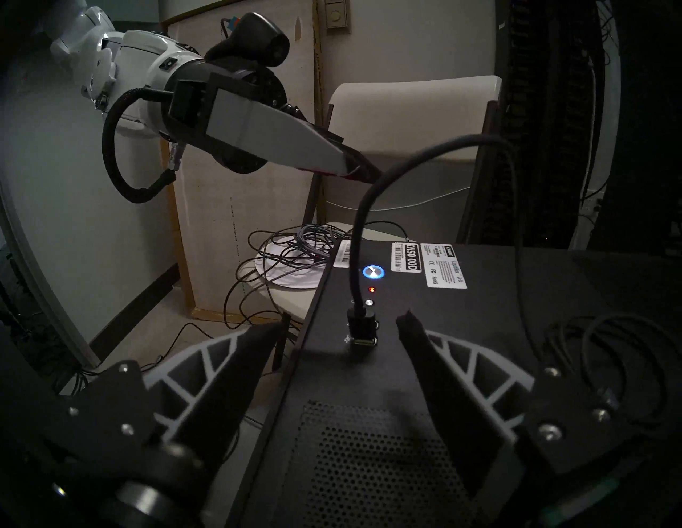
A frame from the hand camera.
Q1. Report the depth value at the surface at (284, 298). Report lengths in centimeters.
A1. 54.4

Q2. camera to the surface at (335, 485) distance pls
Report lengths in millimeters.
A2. 93

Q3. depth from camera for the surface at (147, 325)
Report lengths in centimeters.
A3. 107.0

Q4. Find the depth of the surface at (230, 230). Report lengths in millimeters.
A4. 994

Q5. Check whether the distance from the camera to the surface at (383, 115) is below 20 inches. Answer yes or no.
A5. no

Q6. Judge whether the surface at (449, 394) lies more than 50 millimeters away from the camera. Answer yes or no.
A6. yes

